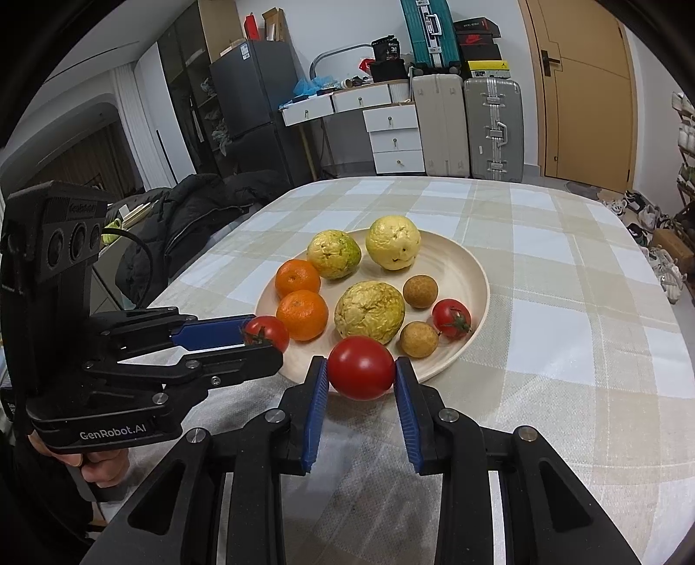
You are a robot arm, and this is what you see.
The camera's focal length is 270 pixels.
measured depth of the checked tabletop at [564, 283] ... 218 mm
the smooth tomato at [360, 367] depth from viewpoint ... 113 mm
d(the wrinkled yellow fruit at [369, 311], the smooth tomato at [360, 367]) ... 72 mm
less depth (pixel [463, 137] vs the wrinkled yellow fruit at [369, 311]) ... The wrinkled yellow fruit at [369, 311]
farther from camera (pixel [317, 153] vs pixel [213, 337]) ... Pixel [317, 153]
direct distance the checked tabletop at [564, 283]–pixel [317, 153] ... 3375 mm
